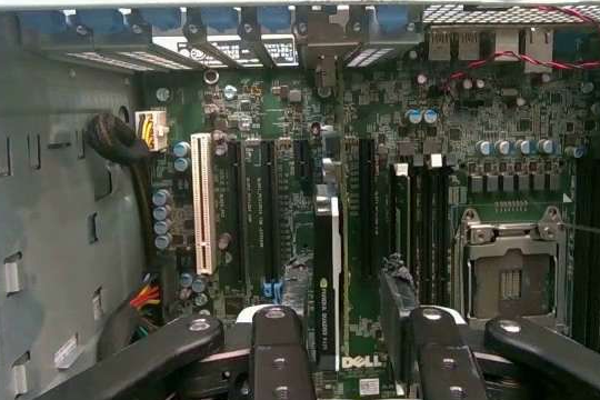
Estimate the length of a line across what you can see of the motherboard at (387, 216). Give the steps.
Actual size ≈ 27.4 cm
Edges: (160, 252), (577, 187)
Size in the image = √((577 − 160)² + (252 − 187)²) = 422 px
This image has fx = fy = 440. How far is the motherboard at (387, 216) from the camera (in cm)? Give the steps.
Depth = focal length × actual size / size in the image = 440 × 27.4 / 422 = 28.6 cm
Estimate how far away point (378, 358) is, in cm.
29.0
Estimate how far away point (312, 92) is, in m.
0.28
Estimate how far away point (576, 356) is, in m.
0.09
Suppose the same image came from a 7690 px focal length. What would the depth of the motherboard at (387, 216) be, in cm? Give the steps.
Depth = focal length × actual size / size in the image = 7690 × 27.4 / 422 = 499.3 cm
